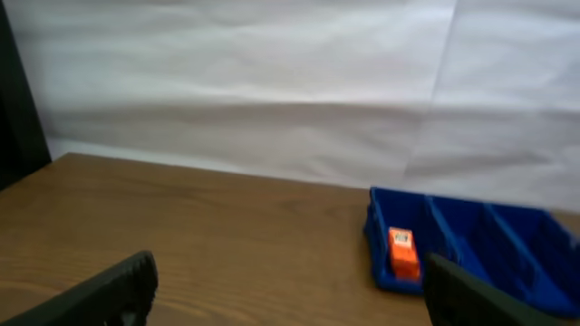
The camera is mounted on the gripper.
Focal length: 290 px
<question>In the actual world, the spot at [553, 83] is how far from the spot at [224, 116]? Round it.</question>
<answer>Around 63 cm.</answer>
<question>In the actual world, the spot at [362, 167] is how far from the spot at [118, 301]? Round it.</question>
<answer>Around 60 cm.</answer>
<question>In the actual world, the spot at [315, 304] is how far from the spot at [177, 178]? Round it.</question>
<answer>Around 41 cm.</answer>
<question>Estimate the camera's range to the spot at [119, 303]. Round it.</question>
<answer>Around 8 cm.</answer>
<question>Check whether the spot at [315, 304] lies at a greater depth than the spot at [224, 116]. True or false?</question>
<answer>False.</answer>
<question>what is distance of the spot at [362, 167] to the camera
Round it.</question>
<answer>Around 64 cm.</answer>
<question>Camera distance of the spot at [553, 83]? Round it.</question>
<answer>Around 53 cm.</answer>
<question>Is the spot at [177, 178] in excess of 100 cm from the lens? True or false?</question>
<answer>False.</answer>
